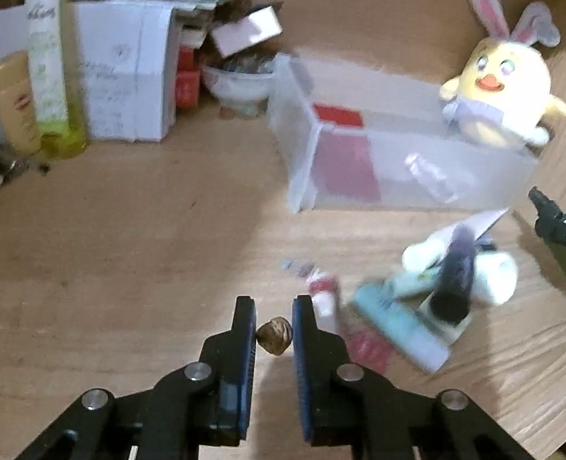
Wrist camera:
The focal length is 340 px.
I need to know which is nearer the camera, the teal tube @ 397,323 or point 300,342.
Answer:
Point 300,342
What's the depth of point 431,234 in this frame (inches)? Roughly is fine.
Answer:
10 in
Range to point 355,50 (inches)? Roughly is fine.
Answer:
17 in
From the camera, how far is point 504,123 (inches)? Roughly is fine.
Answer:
14 in
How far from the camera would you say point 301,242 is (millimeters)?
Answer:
246 mm
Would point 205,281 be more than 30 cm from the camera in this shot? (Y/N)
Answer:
N
